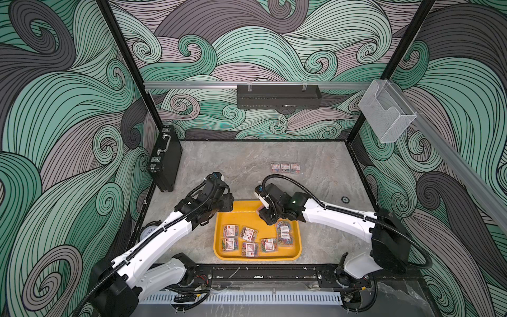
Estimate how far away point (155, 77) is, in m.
0.956
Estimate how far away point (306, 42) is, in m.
0.831
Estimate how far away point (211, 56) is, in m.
0.882
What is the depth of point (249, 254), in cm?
78.3
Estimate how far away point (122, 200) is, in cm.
85.5
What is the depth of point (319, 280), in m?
0.741
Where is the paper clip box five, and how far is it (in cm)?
(249, 234), 82.7 cm
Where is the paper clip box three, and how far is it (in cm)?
(285, 167), 107.1 cm
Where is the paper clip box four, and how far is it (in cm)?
(229, 231), 84.1 cm
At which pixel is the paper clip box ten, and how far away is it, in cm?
(284, 239), 82.2 cm
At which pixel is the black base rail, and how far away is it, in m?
(207, 277), 0.741 m
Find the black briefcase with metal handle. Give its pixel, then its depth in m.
(163, 166), 0.864 m
